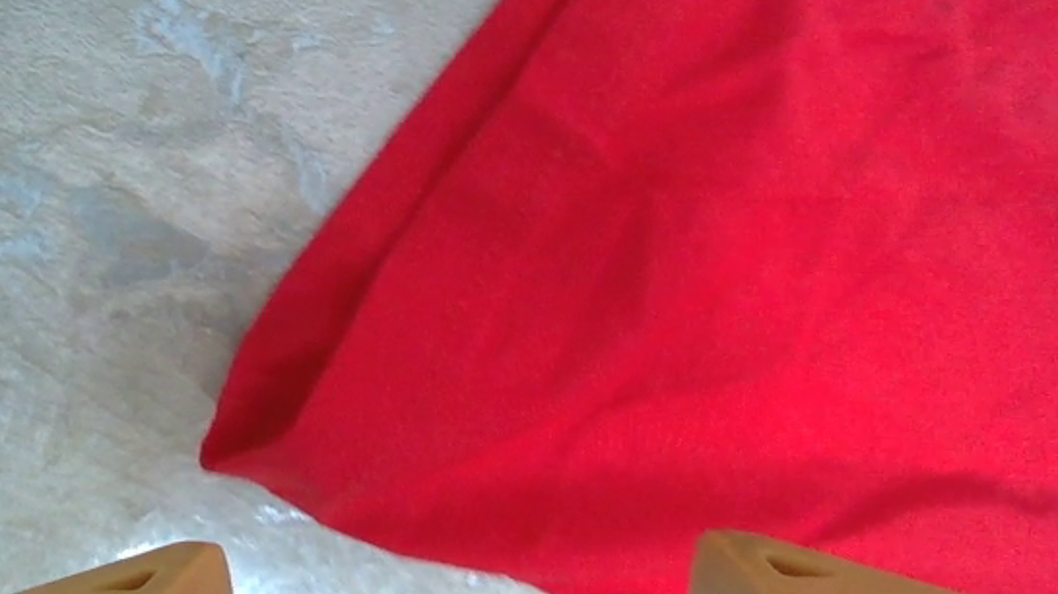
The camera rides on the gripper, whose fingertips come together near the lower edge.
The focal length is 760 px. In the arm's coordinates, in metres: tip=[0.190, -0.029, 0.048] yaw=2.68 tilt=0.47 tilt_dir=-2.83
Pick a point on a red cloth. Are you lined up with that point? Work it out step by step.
Red cloth: pixel (713, 249)
Spot straight below the gripper: (387, 479)
Gap right in the image ~ 0.061 m
Gap up in the image ~ 0.037 m
Image right, in the arm's axes = (cos(yaw), sin(yaw)) = (cos(2.68), sin(2.68)) = (-0.895, 0.445)
Image up, in the arm's axes = (-sin(yaw), cos(yaw)) = (-0.445, -0.895)
Move = gap right * image right + gap up * image up = 0.061 * (-0.895, 0.445) + 0.037 * (-0.445, -0.895) = (-0.071, -0.006) m
Target = tip + move = (0.190, -0.029) + (-0.071, -0.006) = (0.119, -0.035) m
Length of the move = sqrt((-0.071)**2 + (-0.006)**2) = 0.071 m
Lined up (within 0.02 m)? 0.071 >= 0.02, so no
